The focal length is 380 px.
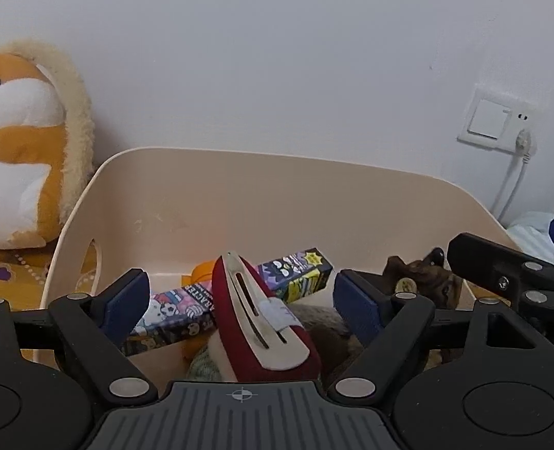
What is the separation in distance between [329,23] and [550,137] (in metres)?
0.475

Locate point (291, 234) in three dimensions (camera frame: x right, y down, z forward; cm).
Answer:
(1.2, 0.8, 32.1)

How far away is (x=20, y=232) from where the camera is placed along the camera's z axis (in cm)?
24.8

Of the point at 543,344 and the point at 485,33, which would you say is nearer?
the point at 543,344

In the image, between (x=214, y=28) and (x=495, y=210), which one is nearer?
(x=214, y=28)

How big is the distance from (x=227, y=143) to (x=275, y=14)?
0.536ft

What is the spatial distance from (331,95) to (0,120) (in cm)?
35.3

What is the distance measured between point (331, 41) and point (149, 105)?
0.218 meters

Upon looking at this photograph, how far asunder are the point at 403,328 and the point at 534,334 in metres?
0.035

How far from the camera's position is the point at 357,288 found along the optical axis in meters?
0.126

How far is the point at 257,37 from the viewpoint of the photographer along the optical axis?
0.373 meters

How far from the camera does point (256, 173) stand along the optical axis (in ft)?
0.924

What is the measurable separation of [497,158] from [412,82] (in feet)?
0.766

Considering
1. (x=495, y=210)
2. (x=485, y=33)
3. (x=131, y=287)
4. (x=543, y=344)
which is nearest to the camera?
(x=543, y=344)

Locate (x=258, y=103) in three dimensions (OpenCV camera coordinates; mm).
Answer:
(-20, -139, 424)

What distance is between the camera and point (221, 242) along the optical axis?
1.025 feet

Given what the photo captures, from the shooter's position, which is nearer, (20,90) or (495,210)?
(20,90)

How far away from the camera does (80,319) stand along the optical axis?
0.084m

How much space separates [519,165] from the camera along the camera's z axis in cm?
57.0

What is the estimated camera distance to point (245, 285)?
0.219m

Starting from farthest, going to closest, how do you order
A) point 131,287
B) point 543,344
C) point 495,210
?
point 495,210
point 131,287
point 543,344

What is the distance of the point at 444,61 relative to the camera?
427 millimetres

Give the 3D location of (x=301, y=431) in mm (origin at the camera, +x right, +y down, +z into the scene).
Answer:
(4, 33, 54)
